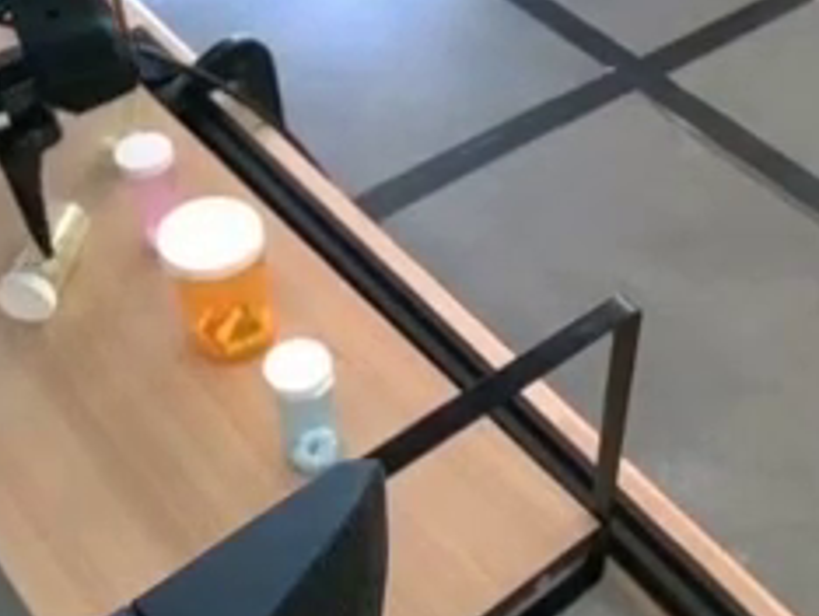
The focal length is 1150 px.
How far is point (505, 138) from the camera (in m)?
2.027
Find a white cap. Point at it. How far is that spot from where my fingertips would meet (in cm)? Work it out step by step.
Where the fingertips would meet: at (667, 531), depth ≈ 10.9 cm
White cap: at (215, 229), depth ≈ 49.8 cm
Forward = object depth - fingertip depth = 49.8 - 10.9 = 38.9 cm
Right of the fingertips ≈ -15.9 cm
Down from the fingertips ≈ -6.5 cm
Distance = √(forward² + right² + down²) = √(38.9² + (-15.9)² + (-6.5)²) = 42.5 cm
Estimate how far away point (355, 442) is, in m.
0.494
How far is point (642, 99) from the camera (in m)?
2.115
